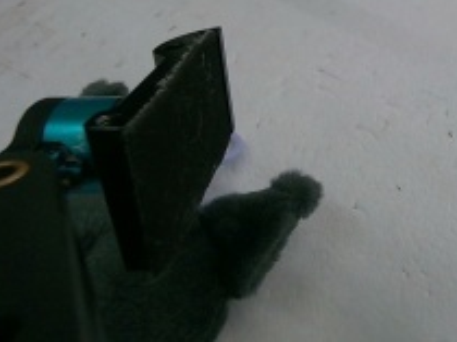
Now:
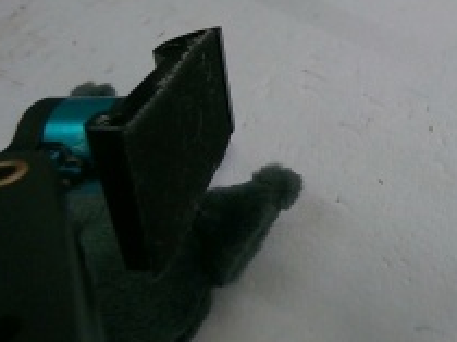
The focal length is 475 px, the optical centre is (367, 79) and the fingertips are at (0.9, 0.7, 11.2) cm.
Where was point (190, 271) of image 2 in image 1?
[208, 283]
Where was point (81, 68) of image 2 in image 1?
[90, 61]
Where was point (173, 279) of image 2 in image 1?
[188, 291]
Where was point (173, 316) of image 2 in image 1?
[189, 332]
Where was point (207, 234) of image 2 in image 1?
[224, 243]
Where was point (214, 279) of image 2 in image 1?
[232, 292]
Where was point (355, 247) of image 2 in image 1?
[373, 256]
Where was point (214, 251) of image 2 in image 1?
[232, 262]
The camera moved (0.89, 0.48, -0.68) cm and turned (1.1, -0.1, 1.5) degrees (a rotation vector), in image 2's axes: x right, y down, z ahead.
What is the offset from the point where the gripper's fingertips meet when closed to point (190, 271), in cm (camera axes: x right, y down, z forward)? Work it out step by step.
In image 1: (208, 283)
Lens distortion: small
With the camera's turn undone = (208, 283) rotated by (-1.1, 0.1, -1.5) degrees = (213, 298)
Shift in y = 298 - 271 = 27 px
Pixels from centre = 298 - 79 = 219 px
Depth = (focal length * move down - pixels from centre * move ahead) / shift = (475 * 0.48 - 219 * (-0.68)) / 27 = (228 - (-148.92)) / 27 = 376.92 / 27 = 14.0 cm
Right of the camera = (x - centre x) * depth / focal length = (190 - 367) * 14.0 / 475 = -5.2 cm
Down from the camera = (y - centre y) * depth / focal length = (271 - 79) * 14.0 / 475 = 5.7 cm
Offset = (right, down, depth) - fingertips = (-5.2, 5.7, 14.0) - (0.9, 0.7, 11.2) = (-6.1, 5.0, 2.8) cm
Would the fingertips close on that exact spot? no
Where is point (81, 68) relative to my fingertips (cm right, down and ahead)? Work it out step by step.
In image 1: (90, 61)
Lens distortion: small
With the camera's turn undone = (90, 61) rotated by (-1.1, 0.1, -1.5) degrees = (91, 77)
Shift in x = 91 - 81 = 10 px
Pixels from centre = 91 - 367 = -276 px
Depth = (focal length * move right - pixels from centre * move ahead) / shift = (475 * 0.89 - (-276) * (-0.68)) / 10 = (422.75 - 187.68) / 10 = 235.07 / 10 = 23.5 cm
Right of the camera ≈ -14.3 cm
Down from the camera ≈ -0.6 cm
Offset = (right, down, depth) - fingertips = (-14.3, -0.6, 23.5) - (0.9, 0.7, 11.2) = (-15.2, -1.3, 12.3) cm
Would the fingertips close on that exact spot? no
